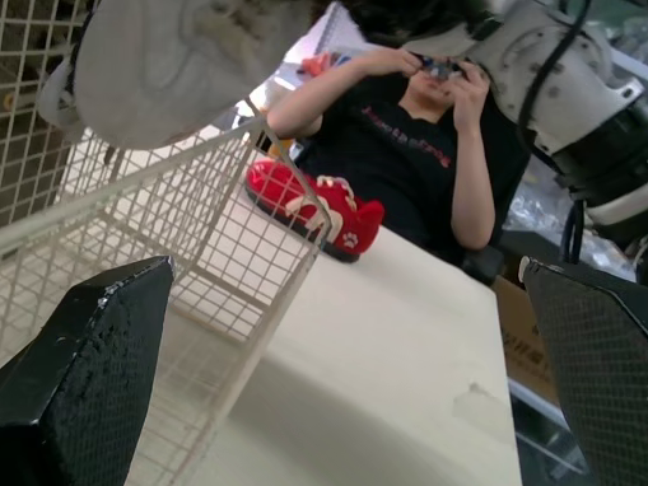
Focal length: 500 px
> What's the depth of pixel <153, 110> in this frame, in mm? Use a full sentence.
The camera is separated from pixel <153, 110> by 193 millimeters.
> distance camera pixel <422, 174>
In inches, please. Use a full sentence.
Pixel <422, 174> sits 42.8 inches from the camera.
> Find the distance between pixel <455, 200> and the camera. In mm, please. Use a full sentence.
Measured from the camera, pixel <455, 200> is 1050 millimeters away.
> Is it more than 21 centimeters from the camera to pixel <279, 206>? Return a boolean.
True
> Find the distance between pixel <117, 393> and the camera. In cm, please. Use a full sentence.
In camera coordinates, pixel <117, 393> has a depth of 7.3 centimeters.
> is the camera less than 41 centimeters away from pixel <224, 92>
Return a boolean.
True
